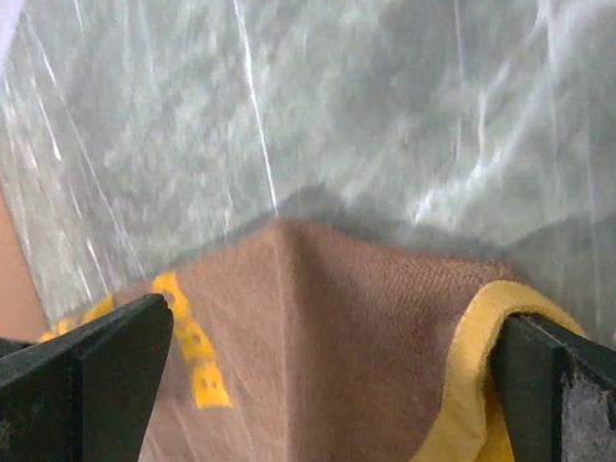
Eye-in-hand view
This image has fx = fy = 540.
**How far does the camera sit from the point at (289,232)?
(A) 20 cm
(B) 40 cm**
A

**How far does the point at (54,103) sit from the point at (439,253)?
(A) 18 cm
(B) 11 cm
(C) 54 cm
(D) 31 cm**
D

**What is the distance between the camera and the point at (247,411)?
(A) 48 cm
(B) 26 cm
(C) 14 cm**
B

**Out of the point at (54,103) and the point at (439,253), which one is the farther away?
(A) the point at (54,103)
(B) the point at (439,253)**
A

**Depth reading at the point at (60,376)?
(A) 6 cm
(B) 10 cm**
B

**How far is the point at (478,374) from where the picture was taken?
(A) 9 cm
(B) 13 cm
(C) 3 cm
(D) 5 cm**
B

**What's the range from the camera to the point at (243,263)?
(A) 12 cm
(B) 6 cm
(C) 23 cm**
C

